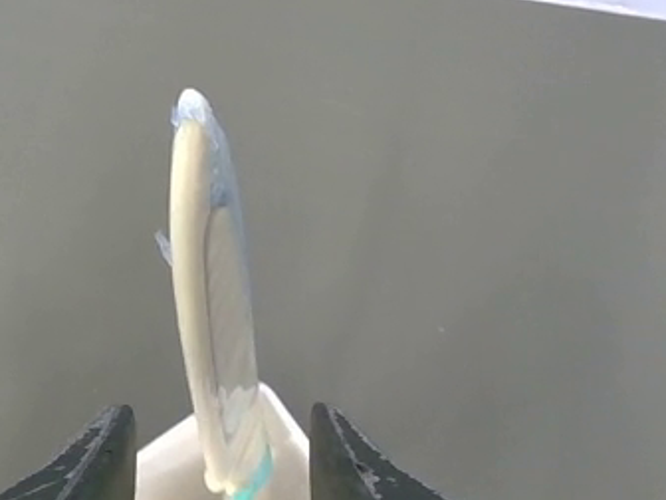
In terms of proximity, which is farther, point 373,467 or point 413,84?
point 413,84

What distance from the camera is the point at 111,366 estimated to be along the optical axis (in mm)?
320

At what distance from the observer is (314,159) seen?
1.153 feet

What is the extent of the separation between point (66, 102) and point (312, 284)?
149 mm

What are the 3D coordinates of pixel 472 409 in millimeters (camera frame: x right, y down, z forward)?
(55, 64, 313)

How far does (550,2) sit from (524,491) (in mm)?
220

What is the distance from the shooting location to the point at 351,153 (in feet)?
1.155

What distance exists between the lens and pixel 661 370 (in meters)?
0.318

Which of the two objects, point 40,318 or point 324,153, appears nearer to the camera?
point 40,318

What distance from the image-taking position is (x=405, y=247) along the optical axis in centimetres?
33.7

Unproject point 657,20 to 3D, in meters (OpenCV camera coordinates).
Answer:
(0.144, -0.102, 0.374)

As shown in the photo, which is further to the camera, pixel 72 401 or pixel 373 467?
pixel 72 401

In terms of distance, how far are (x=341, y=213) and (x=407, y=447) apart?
0.339ft

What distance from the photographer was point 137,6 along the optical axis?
38.1 cm

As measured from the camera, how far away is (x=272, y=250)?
0.337 meters

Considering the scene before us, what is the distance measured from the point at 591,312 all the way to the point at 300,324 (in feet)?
0.387

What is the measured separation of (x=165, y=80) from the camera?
1.202 ft

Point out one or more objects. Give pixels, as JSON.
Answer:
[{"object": "pale spoon", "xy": [215, 310]}]
